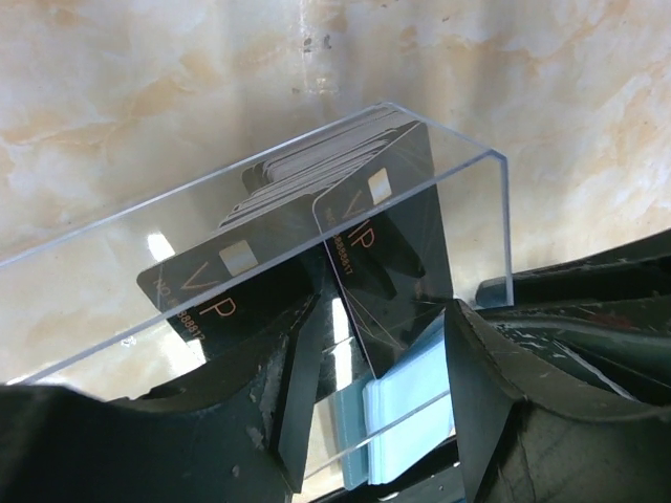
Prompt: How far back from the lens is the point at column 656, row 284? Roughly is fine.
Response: Around 131 millimetres

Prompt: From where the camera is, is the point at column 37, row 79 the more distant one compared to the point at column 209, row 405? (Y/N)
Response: Y

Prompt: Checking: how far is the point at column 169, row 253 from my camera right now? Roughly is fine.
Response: Around 168 millimetres

